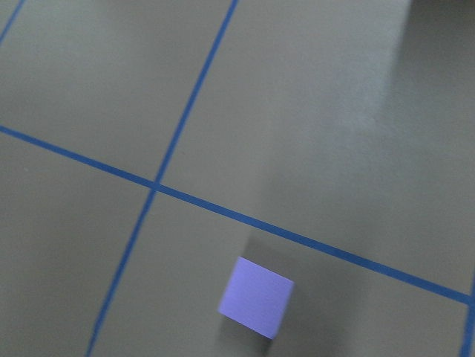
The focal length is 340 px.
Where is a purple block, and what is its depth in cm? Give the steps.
Pixel: (254, 300)
Opposite edges: (228, 285), (284, 311)
Apparent size = √((284 - 228)² + (311 - 285)²) = 62 px
Actual size ≈ 6.2 cm
Depth = focal length · actual size / apparent size = 340 · 6.2 / 62 = 34.0 cm
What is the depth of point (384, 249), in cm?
39.6
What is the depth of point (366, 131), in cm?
43.7
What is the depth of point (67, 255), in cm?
46.9
